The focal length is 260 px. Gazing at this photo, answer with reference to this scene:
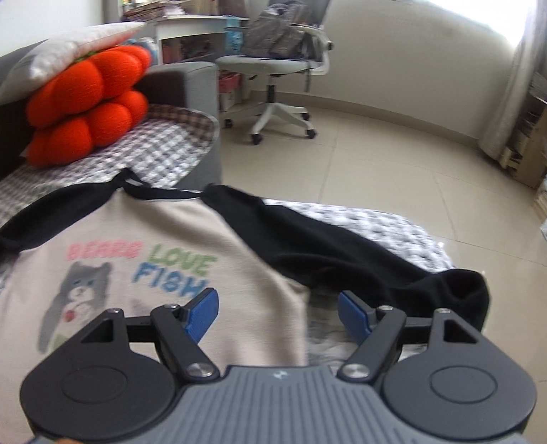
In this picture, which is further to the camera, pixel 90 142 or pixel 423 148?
pixel 423 148

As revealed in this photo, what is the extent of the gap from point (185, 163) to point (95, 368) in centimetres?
62.2

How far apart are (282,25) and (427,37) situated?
1174 mm

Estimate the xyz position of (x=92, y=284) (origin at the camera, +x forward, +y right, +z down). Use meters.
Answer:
(0.238, -0.201, 0.068)

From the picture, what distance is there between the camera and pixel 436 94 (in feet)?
5.34

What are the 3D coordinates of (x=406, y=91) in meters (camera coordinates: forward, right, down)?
(1.713, 1.046, -1.045)

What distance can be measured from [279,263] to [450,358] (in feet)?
0.69

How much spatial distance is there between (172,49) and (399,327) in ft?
6.20

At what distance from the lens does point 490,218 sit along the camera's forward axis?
1.03 metres

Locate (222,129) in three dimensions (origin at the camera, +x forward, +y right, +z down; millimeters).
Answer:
(1600, -328, -592)

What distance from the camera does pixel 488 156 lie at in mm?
1642

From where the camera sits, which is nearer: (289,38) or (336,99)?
(289,38)

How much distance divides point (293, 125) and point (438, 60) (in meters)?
1.30

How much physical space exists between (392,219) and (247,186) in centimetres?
83.4

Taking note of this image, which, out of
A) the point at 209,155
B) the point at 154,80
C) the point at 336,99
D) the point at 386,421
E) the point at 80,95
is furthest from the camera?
the point at 336,99

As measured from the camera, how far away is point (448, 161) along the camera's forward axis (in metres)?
1.47

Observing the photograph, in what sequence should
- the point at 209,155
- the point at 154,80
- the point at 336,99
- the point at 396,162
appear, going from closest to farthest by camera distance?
1. the point at 154,80
2. the point at 209,155
3. the point at 396,162
4. the point at 336,99

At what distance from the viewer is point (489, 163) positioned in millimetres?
1553

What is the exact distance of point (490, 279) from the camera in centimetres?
74.4

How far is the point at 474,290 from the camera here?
0.21 metres

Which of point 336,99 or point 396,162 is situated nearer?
point 396,162

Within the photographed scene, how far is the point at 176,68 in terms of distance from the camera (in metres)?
0.63

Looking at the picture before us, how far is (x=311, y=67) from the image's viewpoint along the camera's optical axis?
127.0 cm
